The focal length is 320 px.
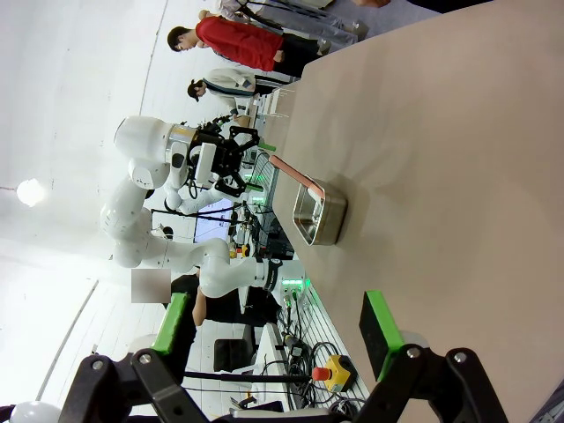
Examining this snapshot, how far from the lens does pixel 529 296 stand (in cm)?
23.3

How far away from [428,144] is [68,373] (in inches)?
121.42

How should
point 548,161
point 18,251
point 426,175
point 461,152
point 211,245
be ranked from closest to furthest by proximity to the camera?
point 548,161, point 461,152, point 426,175, point 211,245, point 18,251

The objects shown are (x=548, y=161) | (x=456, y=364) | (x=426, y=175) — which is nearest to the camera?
(x=456, y=364)

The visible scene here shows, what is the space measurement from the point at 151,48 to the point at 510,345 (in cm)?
406.0

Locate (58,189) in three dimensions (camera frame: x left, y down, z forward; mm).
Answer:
(2920, -379, 3433)

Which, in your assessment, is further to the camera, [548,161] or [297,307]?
[297,307]

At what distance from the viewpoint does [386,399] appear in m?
0.077

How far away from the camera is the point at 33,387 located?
1.806m

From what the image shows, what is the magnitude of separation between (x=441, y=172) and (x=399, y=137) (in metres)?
0.131

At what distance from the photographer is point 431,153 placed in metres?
0.413

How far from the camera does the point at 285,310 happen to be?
130.0 centimetres

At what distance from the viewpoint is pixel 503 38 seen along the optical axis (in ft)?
0.905

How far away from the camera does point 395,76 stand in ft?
1.713

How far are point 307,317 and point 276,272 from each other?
0.668ft

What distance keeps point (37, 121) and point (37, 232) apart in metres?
1.513

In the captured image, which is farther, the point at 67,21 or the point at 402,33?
the point at 67,21

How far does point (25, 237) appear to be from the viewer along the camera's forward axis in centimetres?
345.6

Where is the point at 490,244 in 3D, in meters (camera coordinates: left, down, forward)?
(-0.224, 0.029, 0.295)

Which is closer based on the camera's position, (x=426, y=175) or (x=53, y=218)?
(x=426, y=175)

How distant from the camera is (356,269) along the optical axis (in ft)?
1.887

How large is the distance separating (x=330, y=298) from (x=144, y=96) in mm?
3611

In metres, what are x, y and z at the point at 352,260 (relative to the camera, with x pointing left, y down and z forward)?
(-0.133, 0.080, 0.594)
